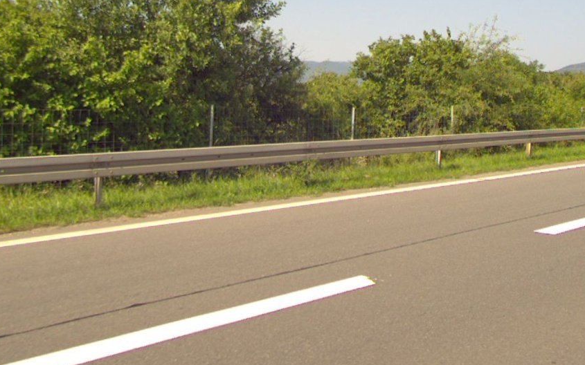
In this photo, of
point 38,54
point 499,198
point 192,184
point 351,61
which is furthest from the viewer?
point 351,61

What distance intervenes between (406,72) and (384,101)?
108cm

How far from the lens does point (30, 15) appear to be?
1152 centimetres

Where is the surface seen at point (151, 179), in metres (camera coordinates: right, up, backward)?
(-2.40, 0.06, -11.72)

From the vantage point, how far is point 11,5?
1154 centimetres

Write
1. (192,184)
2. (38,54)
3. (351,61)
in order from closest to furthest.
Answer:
(38,54), (192,184), (351,61)

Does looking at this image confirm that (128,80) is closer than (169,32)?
Yes

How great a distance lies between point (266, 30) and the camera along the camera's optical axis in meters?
15.5

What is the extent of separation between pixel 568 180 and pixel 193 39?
770 cm

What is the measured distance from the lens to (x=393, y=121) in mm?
20063

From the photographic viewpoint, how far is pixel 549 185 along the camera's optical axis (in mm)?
12547

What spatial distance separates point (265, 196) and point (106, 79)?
3.06 m

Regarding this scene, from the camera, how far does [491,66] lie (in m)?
19.8

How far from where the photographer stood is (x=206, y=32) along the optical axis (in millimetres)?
12052

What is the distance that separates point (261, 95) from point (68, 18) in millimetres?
5834

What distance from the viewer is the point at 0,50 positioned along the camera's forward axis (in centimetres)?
1042

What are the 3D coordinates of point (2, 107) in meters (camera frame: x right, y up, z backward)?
(-4.41, 1.09, -10.30)

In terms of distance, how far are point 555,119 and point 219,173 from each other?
44.9 ft

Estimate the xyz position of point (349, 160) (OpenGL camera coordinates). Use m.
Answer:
(1.28, 0.48, -15.48)

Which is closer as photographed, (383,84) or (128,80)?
(128,80)

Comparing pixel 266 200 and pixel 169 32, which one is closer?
pixel 266 200

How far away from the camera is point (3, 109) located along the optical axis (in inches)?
403

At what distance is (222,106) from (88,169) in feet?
14.8
